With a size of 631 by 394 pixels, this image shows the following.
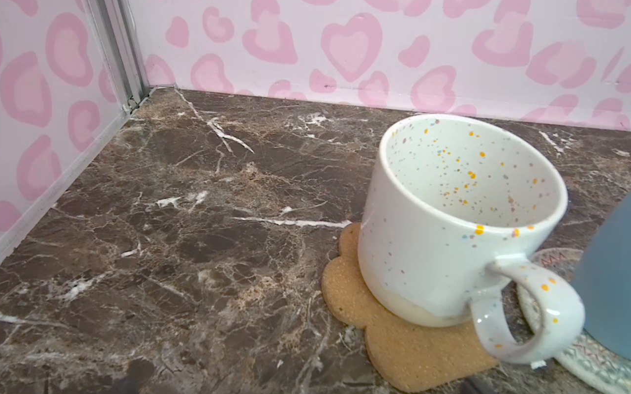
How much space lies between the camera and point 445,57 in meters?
0.421

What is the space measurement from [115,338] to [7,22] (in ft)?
0.950

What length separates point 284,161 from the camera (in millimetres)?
333

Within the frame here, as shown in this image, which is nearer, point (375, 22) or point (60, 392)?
point (60, 392)

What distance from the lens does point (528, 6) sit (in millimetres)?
384

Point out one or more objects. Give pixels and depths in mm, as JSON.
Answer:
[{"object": "flower coaster", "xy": [412, 351], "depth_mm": 200}]

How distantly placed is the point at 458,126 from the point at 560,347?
121 mm

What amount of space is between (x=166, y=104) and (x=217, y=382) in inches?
12.72

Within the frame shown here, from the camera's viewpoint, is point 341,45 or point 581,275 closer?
point 581,275

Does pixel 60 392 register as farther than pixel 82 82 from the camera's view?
No

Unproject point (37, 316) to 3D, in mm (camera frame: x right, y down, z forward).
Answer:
(-180, 72, 200)

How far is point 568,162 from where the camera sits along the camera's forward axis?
366mm

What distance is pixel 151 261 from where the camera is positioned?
0.237 m

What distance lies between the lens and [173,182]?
299 mm

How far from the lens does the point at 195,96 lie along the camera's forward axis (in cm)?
41.6

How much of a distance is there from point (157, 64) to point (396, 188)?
42.1 centimetres

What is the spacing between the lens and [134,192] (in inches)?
11.27

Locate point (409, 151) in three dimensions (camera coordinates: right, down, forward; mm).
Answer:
(58, -27, 212)
